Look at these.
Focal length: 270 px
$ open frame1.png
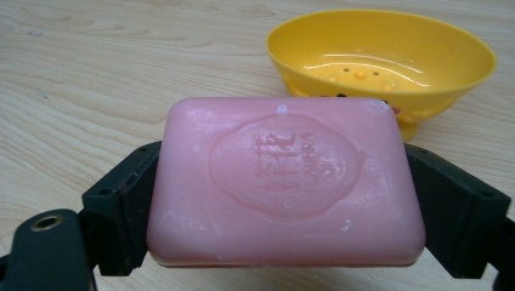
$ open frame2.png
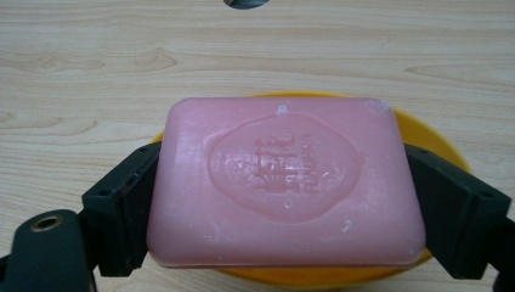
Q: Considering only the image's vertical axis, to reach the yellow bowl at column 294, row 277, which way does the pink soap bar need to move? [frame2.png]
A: down
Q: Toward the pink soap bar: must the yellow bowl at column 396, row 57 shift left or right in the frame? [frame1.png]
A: left
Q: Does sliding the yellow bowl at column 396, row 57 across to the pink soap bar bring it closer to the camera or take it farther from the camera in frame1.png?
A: closer
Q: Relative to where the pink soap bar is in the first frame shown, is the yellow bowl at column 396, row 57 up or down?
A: up
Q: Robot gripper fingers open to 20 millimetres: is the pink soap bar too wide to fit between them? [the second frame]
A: yes
